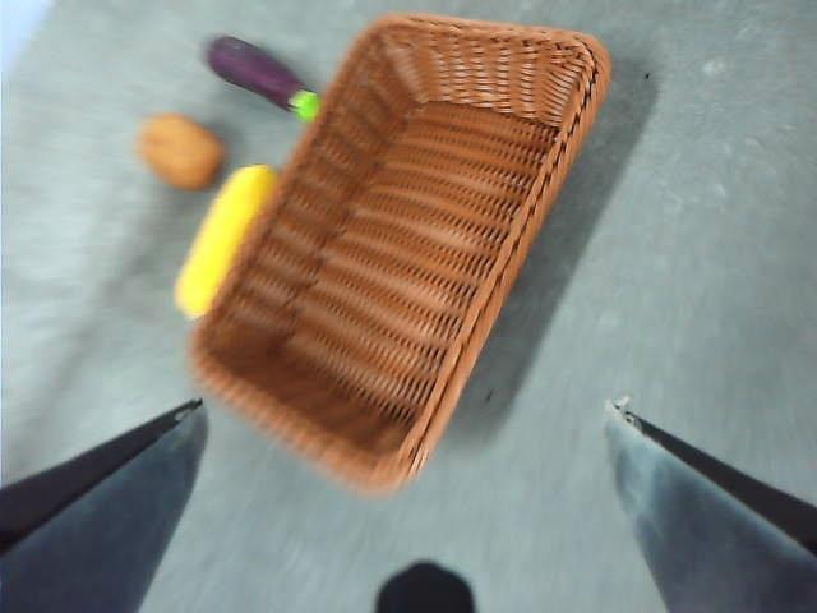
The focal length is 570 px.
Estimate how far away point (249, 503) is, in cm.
40.3
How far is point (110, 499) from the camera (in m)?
0.089
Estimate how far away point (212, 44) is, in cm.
52.9
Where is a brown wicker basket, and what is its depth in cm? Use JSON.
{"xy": [409, 230], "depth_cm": 41.5}
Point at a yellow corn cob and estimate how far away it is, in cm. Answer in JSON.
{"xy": [226, 235], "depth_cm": 43.8}
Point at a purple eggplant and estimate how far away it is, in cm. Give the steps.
Pixel: (257, 72)
Edges: (255, 93), (273, 58)
Span in the image = sqrt((273 - 255)^2 + (93 - 58)^2) = 39 px
Real span: about 3.2 cm
Distance from the camera = focal length * real span / span in the image = 570 * 3.2 / 39 = 46.8 cm
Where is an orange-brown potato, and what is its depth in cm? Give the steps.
Pixel: (183, 150)
Edges: (140, 128), (216, 173)
Span in the image = sqrt((216 - 140)^2 + (173 - 128)^2) = 88 px
Real span: about 7.3 cm
Distance from the camera = focal length * real span / span in the image = 570 * 7.3 / 88 = 47.3 cm
